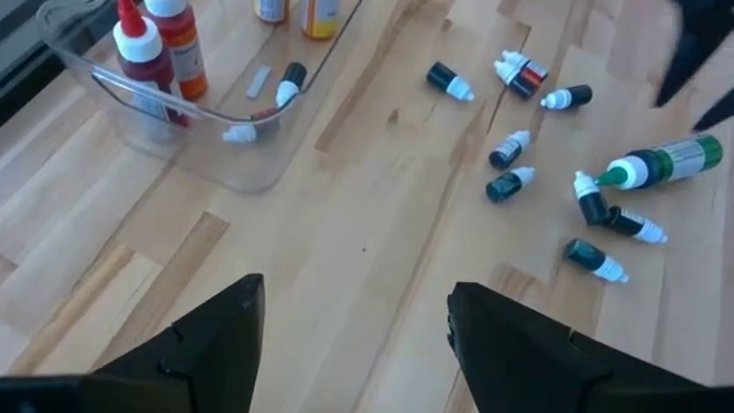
fingertips to the green-capped bottle at column 666, row 163 (centimeters): 38
the orange bottle at column 168, row 8 forward offset from fingertips along the gripper's pointing direction (centimeters): 22
hand lateral shift for the orange bottle at column 168, row 8 (centimeters): 12 to the left
Gripper-view vertical move to the orange bottle at column 168, row 8: up
